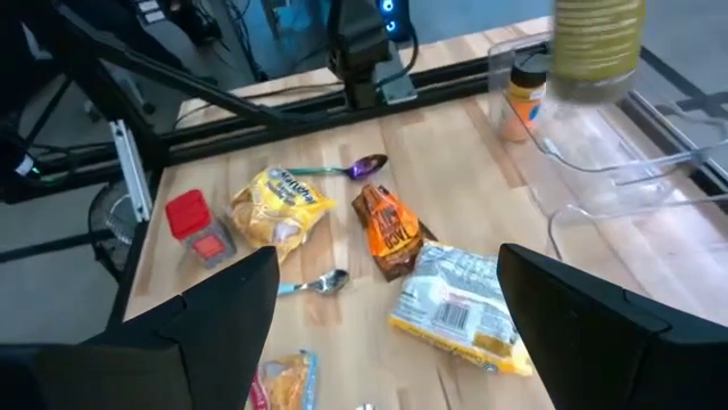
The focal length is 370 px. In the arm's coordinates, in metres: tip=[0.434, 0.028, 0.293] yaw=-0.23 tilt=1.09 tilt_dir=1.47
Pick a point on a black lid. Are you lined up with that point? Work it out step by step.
Black lid: at (529, 70)
Where the gripper would land if lowered straight down: below the image
Gap right in the image ≈ 0.156 m
Gap up in the image ≈ 0.363 m
Image right, in the arm's axes = (cos(yaw), sin(yaw)) = (cos(-0.23), sin(-0.23)) = (0.974, -0.228)
Image up, in the arm's axes = (-sin(yaw), cos(yaw)) = (0.228, 0.974)
Move = gap right · image right + gap up · image up = 0.156 · (0.974, -0.228) + 0.363 · (0.228, 0.974) = (0.235, 0.318) m
New position = tip + move = (0.434, 0.028) + (0.235, 0.318) = (0.669, 0.346) m
Distance to move = √(0.235² + 0.318²) = 0.395 m
Lined up (within 0.02 m)? 0.395 ≥ 0.02, so no
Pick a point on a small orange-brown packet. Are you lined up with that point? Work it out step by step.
Small orange-brown packet: at (398, 232)
Where the gripper would land if lowered straight down: below the image
Gap right in the image ≈ -0.030 m
Gap up in the image ≈ 0.214 m
Image right, in the arm's axes = (cos(yaw), sin(yaw)) = (cos(-0.23), sin(-0.23)) = (0.974, -0.228)
Image up, in the arm's axes = (-sin(yaw), cos(yaw)) = (0.228, 0.974)
Move = gap right · image right + gap up · image up = -0.030 · (0.974, -0.228) + 0.214 · (0.228, 0.974) = (0.020, 0.215) m
New position = tip + move = (0.434, 0.028) + (0.020, 0.215) = (0.454, 0.243) m
Distance to move = √(0.020² + 0.215²) = 0.216 m
Lined up (within 0.02 m)? 0.216 ≥ 0.02, so no
